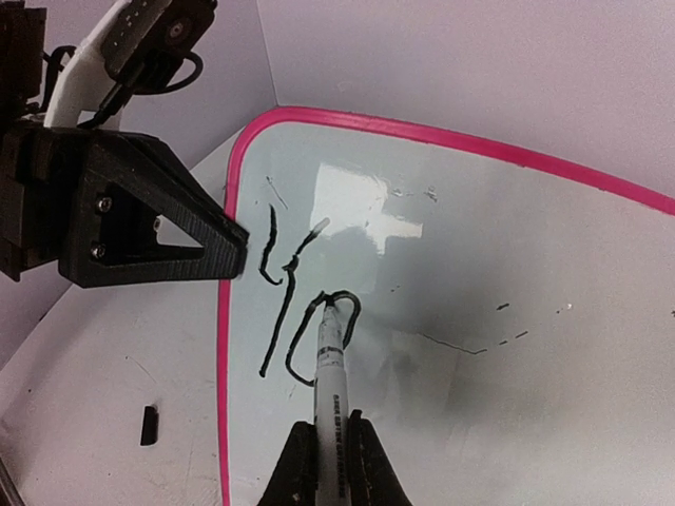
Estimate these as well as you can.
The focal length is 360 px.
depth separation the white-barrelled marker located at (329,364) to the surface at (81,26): 21.8 cm.
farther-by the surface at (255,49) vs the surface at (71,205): 46.7 cm.
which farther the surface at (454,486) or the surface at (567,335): The surface at (454,486).
